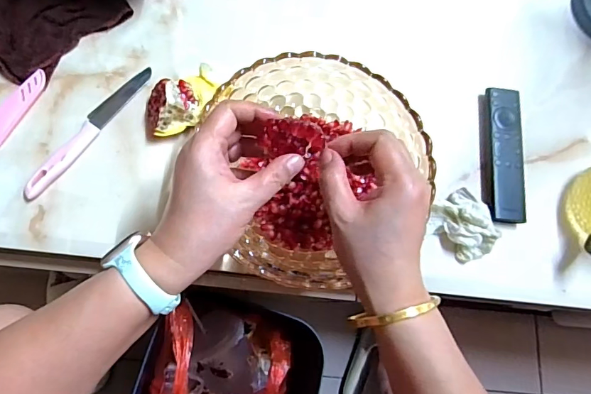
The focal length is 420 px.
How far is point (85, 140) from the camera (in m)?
0.462
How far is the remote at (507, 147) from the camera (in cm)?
48.0
